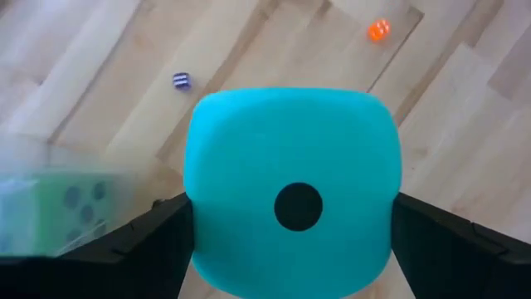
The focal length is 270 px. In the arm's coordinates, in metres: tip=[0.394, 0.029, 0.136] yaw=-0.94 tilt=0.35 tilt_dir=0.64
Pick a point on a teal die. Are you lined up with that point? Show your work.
Teal die: at (294, 167)
Where the gripper would land: (292, 198)
Offset right in the image: about -0.001 m
Offset up in the image: about 0.014 m
Image right, in the arm's axes = (cos(yaw), sin(yaw)) = (cos(-0.94), sin(-0.94)) = (0.590, -0.808)
Image up, in the arm's axes = (-sin(yaw), cos(yaw)) = (0.808, 0.590)
Move = offset right * image right + offset up * image up = -0.001 * (0.590, -0.808) + 0.014 * (0.808, 0.590) = (0.011, 0.009) m
Goal = tip + move = (0.394, 0.029) + (0.011, 0.009) = (0.405, 0.038) m
Distance to move = sqrt(0.011^2 + 0.009^2) = 0.014 m
Lined up (within 0.02 m)? 0.014 < 0.02, so yes
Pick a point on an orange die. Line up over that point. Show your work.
Orange die: at (380, 27)
Where the gripper would land: (292, 198)
Offset right in the image: about 0.096 m
Offset up in the image: about 0.138 m
Image right, in the arm's axes = (cos(yaw), sin(yaw)) = (cos(-0.94), sin(-0.94)) = (0.590, -0.808)
Image up, in the arm's axes = (-sin(yaw), cos(yaw)) = (0.808, 0.590)
Move = offset right * image right + offset up * image up = 0.096 * (0.590, -0.808) + 0.138 * (0.808, 0.590) = (0.168, 0.004) m
Goal = tip + move = (0.394, 0.029) + (0.168, 0.004) = (0.562, 0.033) m
Distance to move = sqrt(0.168^2 + 0.004^2) = 0.168 m
Lined up to begin with (within 0.02 m)? 0.168 >= 0.02, so no
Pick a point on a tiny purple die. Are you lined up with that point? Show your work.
Tiny purple die: at (181, 77)
Where the gripper would land: (292, 198)
Offset right in the image: about -0.090 m
Offset up in the image: about 0.088 m
Image right, in the arm's axes = (cos(yaw), sin(yaw)) = (cos(-0.94), sin(-0.94)) = (0.590, -0.808)
Image up, in the arm's axes = (-sin(yaw), cos(yaw)) = (0.808, 0.590)
Move = offset right * image right + offset up * image up = -0.090 * (0.590, -0.808) + 0.088 * (0.808, 0.590) = (0.018, 0.125) m
Goal = tip + move = (0.394, 0.029) + (0.018, 0.125) = (0.412, 0.154) m
Distance to move = sqrt(0.018^2 + 0.125^2) = 0.126 m
Lined up (within 0.02 m)? 0.126 >= 0.02, so no
